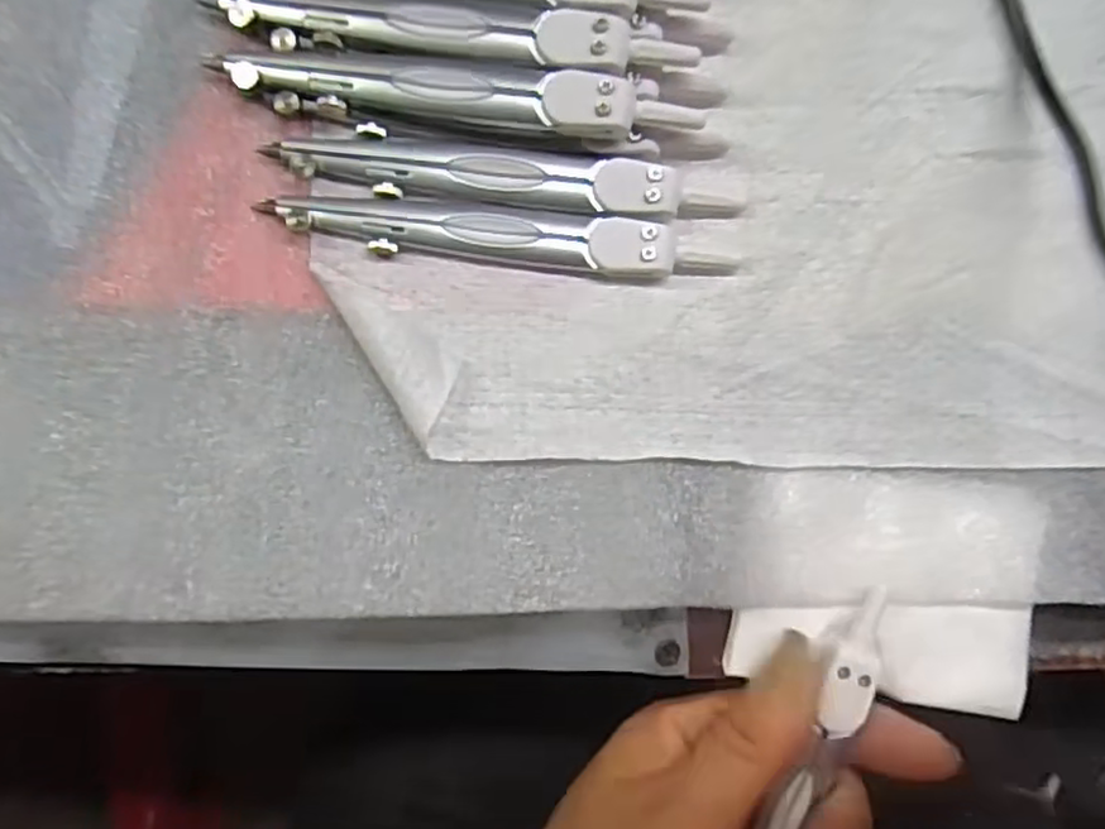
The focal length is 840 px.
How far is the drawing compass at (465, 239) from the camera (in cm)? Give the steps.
Opposite edges: (270, 214), (729, 258)
True size ~ 12.6 cm
Size in pixels = sqrt((729 - 270)**2 + (258 - 214)**2) = 461 px
Distance from the camera = focal length * true size / size in pixels = 840 * 12.6 / 461 = 23.0 cm
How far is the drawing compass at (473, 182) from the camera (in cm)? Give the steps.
Opposite edges: (269, 156), (737, 197)
True size ~ 12.8 cm
Size in pixels = sqrt((737 - 269)**2 + (197 - 156)**2) = 470 px
Distance from the camera = focal length * true size / size in pixels = 840 * 12.8 / 470 = 22.9 cm
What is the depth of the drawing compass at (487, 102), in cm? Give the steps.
Opposite edges: (227, 78), (703, 115)
True size ~ 12.6 cm
Size in pixels = sqrt((703 - 227)**2 + (115 - 78)**2) = 477 px
Distance from the camera = focal length * true size / size in pixels = 840 * 12.6 / 477 = 22.2 cm
